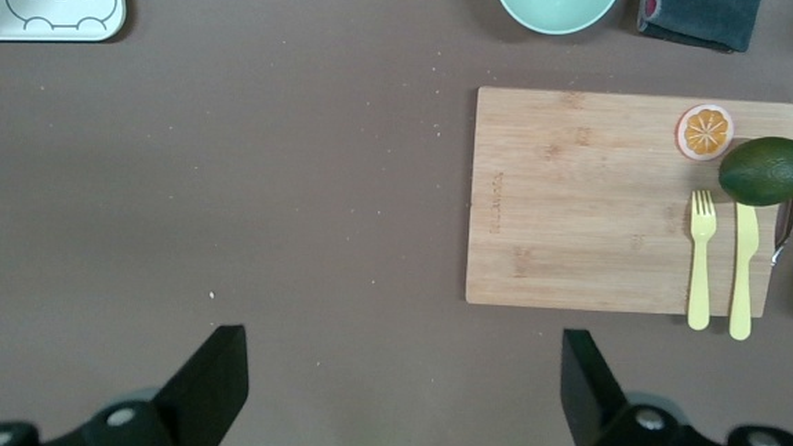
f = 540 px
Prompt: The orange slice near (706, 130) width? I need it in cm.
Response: 5.6cm

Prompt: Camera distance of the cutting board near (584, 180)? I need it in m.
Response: 0.556m

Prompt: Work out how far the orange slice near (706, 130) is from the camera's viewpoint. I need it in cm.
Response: 53.8cm

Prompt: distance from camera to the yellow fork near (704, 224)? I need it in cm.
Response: 55.1cm

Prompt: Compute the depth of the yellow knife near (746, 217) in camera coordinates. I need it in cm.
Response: 55.3cm

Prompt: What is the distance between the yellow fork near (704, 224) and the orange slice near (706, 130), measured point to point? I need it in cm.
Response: 9.8cm

